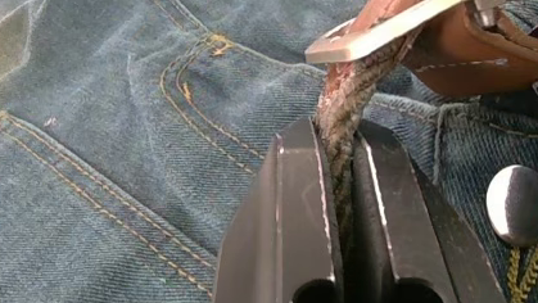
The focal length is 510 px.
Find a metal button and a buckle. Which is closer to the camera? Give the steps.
Metal button: at (520, 207), depth ~ 10.0 cm
Buckle: at (443, 7), depth ~ 8.0 cm
Comparison: 8.0 < 10.0
Answer: buckle
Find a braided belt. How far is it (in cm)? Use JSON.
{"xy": [337, 103], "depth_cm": 7.7}
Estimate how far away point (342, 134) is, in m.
0.077
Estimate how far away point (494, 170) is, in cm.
10.2
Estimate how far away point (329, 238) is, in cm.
6.2
